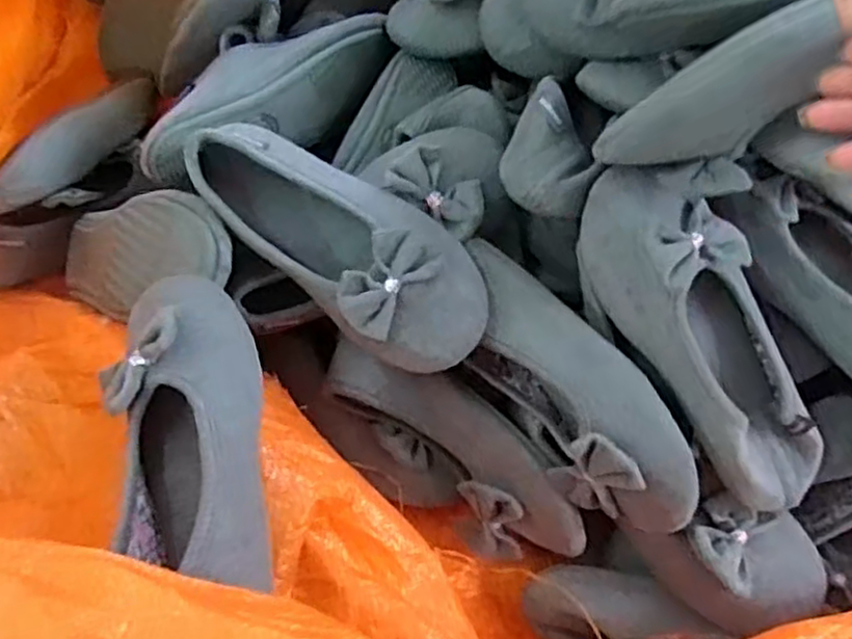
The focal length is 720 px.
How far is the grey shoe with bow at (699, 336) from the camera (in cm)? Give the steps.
Edge pixels: (651, 168), (749, 509)
Actual span across the line of sight ≈ 22.4 cm
Apparent span = √((749 − 651)² + (509 − 168)²) = 355 px
Depth = focal length × actual span ÷ apparent span = 720 × 22.4 ÷ 355 = 45.4 cm
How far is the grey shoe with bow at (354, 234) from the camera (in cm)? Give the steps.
Edge pixels: (211, 127), (465, 359)
Actual span across the line of sight ≈ 23.5 cm
Apparent span = √((465 − 211)² + (359 − 127)²) = 344 px
Depth = focal length × actual span ÷ apparent span = 720 × 23.5 ÷ 344 = 49.2 cm
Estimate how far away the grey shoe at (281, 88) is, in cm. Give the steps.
Edge pixels: (147, 133), (388, 59)
Actual span across the line of sight ≈ 20.1 cm
Apparent span = √((388 − 147)² + (133 − 59)²) = 252 px
Depth = focal length × actual span ÷ apparent span = 720 × 20.1 ÷ 252 = 57.4 cm
